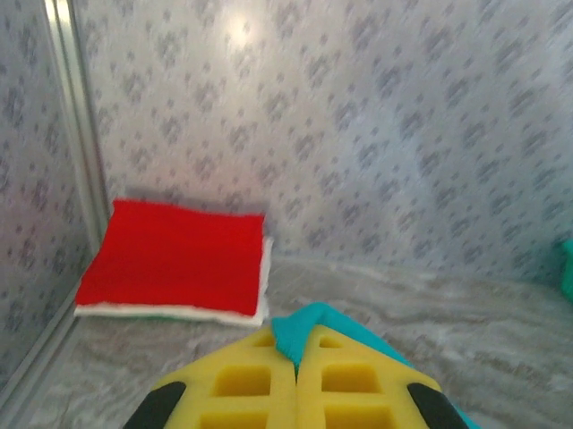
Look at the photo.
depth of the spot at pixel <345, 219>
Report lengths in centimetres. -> 70.7
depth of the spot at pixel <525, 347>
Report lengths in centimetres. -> 60.8
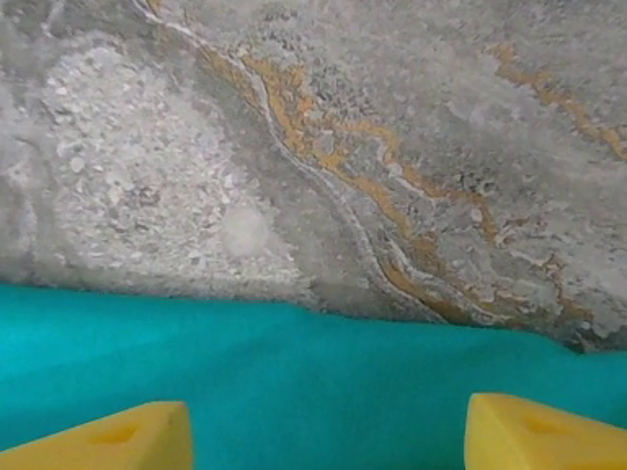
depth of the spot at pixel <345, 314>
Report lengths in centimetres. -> 15.0
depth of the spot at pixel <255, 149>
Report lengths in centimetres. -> 14.9
